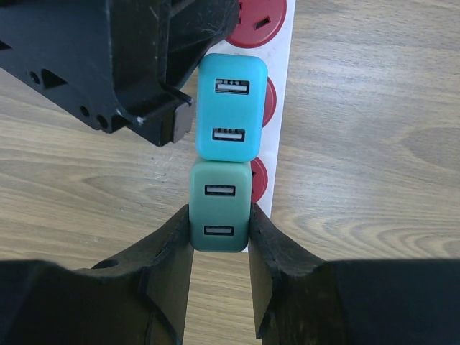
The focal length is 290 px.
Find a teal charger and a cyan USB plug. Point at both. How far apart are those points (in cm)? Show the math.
Teal charger: at (221, 185), depth: about 12.3 cm
Cyan USB plug: at (232, 80), depth: about 11.5 cm
Gap across the image: about 4.3 cm
Depth gap = 12.3 - 11.5 = 0.8 cm
Straight-line distance = sqrt(gap across the image^2 + depth gap^2) = sqrt(4.3^2 + 0.8^2) = 4.4 cm
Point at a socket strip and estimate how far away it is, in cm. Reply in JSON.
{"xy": [275, 50], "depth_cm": 14.7}
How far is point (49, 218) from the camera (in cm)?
21.9
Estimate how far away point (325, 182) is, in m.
0.191
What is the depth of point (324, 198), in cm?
19.5
